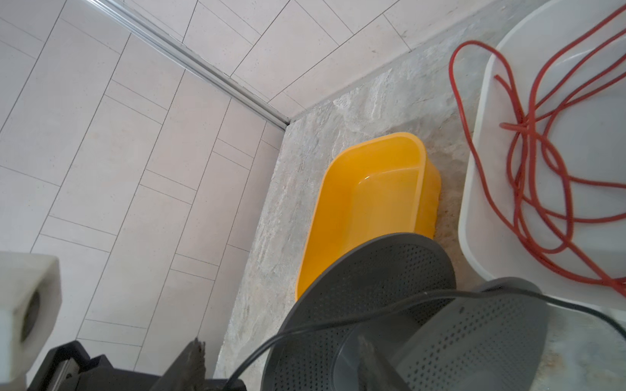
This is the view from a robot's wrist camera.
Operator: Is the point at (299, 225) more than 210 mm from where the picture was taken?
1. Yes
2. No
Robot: 1
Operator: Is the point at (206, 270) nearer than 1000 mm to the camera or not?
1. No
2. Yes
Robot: 2
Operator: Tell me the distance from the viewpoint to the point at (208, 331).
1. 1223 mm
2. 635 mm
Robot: 2
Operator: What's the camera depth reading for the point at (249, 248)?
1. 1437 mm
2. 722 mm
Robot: 2
